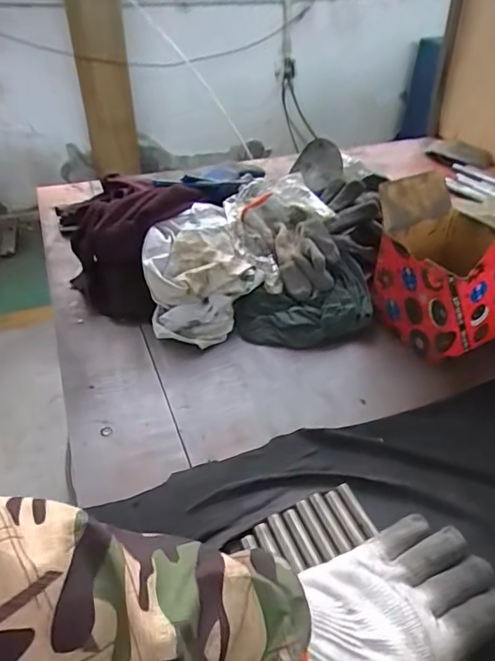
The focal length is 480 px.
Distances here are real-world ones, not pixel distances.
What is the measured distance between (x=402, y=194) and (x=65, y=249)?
0.524 metres

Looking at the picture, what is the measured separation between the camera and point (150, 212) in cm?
64.6

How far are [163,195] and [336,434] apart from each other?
40.7 centimetres

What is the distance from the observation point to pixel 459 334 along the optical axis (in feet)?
1.821

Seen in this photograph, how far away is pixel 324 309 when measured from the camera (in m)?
0.610

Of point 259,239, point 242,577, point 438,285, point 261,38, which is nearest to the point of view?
point 242,577

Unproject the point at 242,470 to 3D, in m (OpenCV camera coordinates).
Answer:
(-0.005, 0.133, 0.456)

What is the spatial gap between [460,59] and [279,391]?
1017mm

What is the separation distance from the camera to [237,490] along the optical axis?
0.437 metres

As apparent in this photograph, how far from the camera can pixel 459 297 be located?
0.521 meters

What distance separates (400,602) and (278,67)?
2820mm

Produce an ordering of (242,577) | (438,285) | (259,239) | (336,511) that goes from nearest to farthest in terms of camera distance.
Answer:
(242,577) → (336,511) → (438,285) → (259,239)

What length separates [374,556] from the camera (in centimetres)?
35.2

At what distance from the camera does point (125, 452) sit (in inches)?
18.57

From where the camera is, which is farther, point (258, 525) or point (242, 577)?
point (258, 525)

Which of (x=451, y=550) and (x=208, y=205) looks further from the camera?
(x=208, y=205)

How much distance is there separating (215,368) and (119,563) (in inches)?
12.78

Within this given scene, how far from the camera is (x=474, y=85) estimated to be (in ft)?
3.673

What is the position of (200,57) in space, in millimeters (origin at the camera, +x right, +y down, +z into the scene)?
(-207, -1210, 2125)

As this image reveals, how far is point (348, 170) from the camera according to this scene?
781 mm

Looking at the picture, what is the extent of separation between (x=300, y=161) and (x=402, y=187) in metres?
0.279

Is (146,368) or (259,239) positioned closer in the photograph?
(146,368)

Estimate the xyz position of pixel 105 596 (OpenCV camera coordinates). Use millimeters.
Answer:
(-73, 136, 245)
